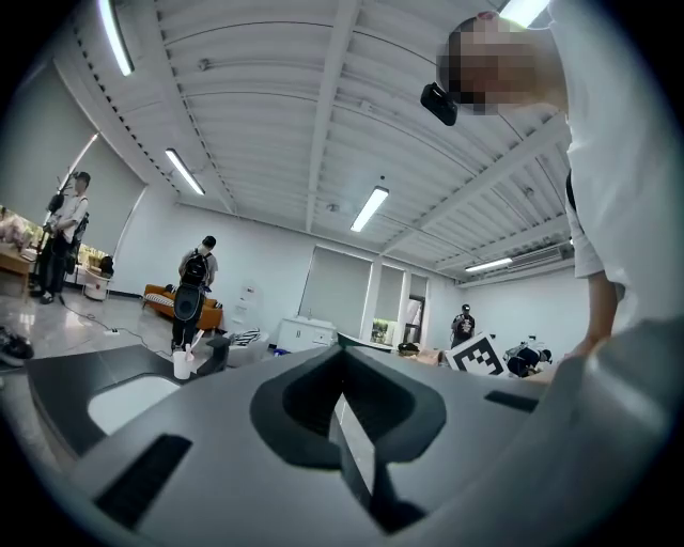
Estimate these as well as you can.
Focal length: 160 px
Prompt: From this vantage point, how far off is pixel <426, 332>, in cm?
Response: Depth: 398.6 centimeters.

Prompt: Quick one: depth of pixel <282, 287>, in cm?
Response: 344.4 centimeters, roughly.

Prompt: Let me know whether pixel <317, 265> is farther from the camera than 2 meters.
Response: yes

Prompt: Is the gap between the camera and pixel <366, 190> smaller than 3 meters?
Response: yes

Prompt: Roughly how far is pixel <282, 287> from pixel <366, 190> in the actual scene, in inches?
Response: approx 102.0 inches

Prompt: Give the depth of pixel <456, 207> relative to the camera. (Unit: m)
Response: Close to 1.848 meters.

